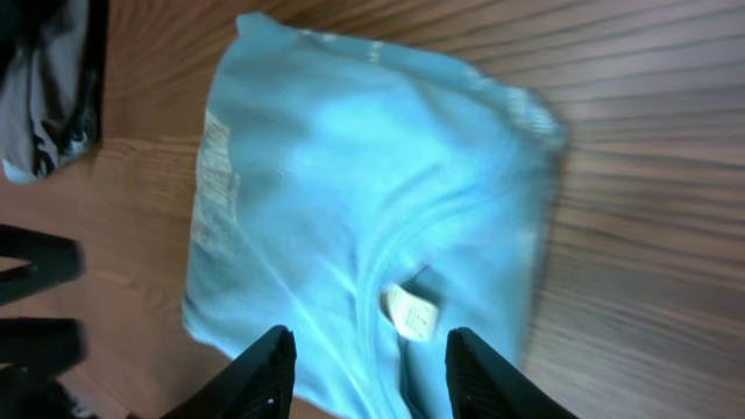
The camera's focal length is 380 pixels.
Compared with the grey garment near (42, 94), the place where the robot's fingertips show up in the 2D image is lower.
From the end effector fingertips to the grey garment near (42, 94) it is 42.6 cm.
